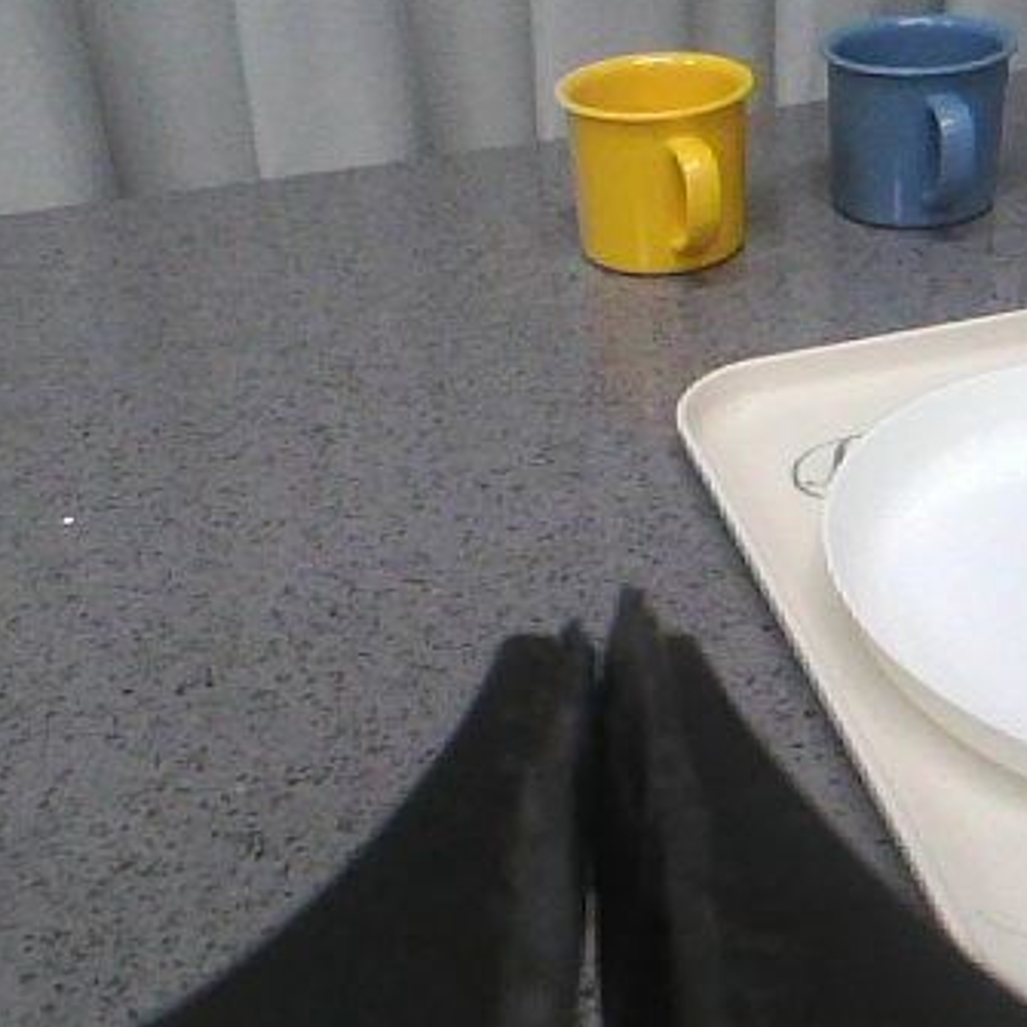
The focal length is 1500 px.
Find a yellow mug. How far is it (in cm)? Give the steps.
Position in the image: (654, 118)
Endpoints: (574, 164), (743, 164)
Span in pixels = 743 − 574 = 169 px
Physical span ≈ 6.7 cm
Distance from the camera = focal length × physical span ÷ span in pixels = 1500 × 6.7 ÷ 169 = 59.5 cm
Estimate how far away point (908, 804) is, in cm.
33.5
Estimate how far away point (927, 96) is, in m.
0.587
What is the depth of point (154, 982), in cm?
30.9
